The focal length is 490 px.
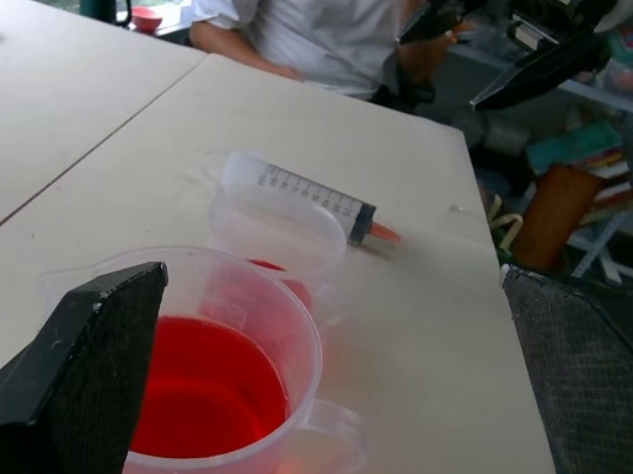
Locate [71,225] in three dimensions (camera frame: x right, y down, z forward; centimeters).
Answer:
(-17.3, -0.8, 33.1)

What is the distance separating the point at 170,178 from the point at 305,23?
2.258ft

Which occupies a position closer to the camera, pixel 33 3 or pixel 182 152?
pixel 182 152

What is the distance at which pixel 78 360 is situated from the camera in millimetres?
61

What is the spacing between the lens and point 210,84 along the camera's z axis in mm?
603

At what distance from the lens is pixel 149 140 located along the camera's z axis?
452mm

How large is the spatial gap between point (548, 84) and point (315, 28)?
811 millimetres

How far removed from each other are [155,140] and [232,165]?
0.09 m

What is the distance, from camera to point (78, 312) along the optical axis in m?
0.07

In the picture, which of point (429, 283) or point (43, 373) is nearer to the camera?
point (43, 373)

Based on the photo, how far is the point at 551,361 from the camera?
0.274ft

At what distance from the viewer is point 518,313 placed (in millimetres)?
97

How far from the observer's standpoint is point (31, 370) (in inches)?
2.31

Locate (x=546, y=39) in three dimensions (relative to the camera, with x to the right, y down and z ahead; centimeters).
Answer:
(12.2, -10.5, 26.5)

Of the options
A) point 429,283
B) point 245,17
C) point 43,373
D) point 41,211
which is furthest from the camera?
point 245,17

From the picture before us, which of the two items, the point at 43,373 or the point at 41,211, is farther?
the point at 41,211

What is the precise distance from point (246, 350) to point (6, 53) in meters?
0.51

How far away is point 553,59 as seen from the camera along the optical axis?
0.26 metres

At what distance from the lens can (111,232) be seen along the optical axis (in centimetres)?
33.7

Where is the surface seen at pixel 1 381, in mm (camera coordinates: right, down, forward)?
(-40, 18, 58)

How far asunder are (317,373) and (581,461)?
0.10 metres

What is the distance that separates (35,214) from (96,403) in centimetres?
31.5

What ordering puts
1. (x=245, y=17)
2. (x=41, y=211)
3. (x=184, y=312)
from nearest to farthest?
(x=184, y=312), (x=41, y=211), (x=245, y=17)
